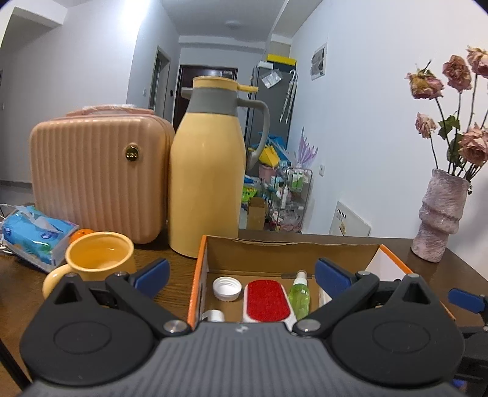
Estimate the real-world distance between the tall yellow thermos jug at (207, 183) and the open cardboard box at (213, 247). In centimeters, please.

Approximately 10.3 cm.

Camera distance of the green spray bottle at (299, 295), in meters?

Approximately 0.291 m.

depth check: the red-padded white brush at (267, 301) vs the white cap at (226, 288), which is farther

The white cap.

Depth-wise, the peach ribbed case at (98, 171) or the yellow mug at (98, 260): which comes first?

The yellow mug.

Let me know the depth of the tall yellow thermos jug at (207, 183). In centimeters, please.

Approximately 36.6 cm.

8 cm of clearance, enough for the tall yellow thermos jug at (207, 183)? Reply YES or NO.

NO.

